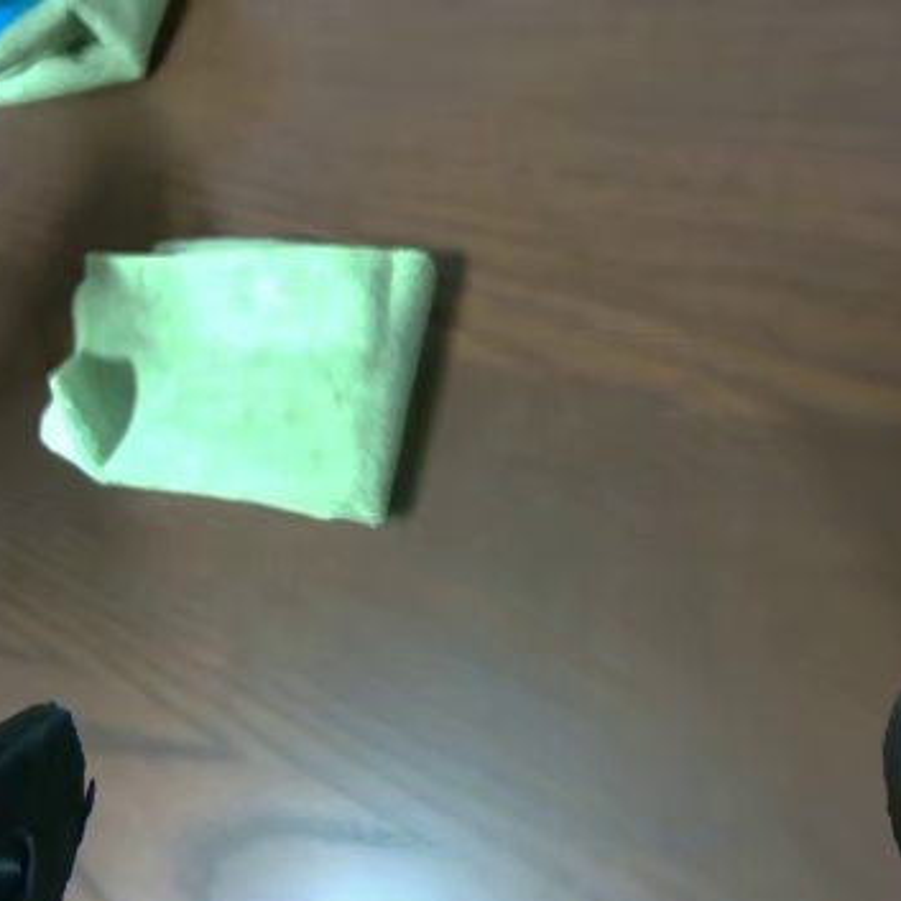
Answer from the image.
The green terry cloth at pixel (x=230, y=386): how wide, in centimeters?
11.2 centimetres or so.
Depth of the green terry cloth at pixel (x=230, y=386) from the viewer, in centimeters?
Close to 34.5 centimetres.
